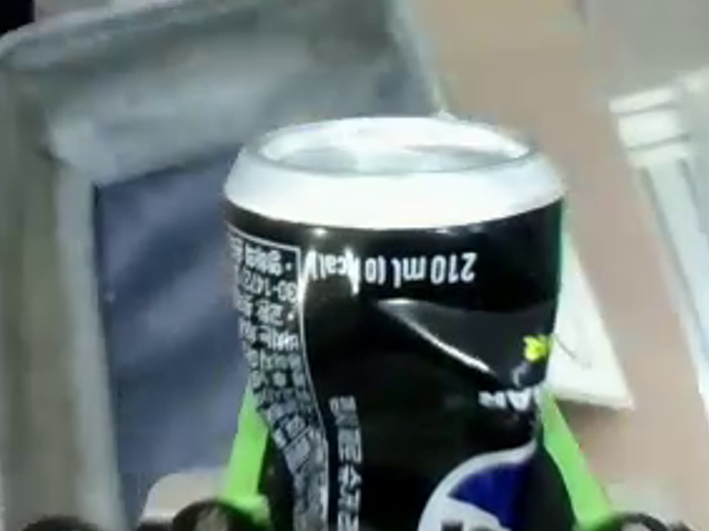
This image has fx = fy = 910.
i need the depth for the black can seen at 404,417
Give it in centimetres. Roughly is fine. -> I'd say 12 centimetres.
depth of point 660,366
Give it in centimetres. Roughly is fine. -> I'd say 43 centimetres.
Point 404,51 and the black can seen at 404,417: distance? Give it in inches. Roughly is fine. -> 14 inches
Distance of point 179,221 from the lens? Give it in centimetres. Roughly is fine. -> Around 50 centimetres.
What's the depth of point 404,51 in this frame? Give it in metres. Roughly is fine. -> 0.46 metres from the camera.
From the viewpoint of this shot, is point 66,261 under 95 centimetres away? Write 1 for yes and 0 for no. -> 1
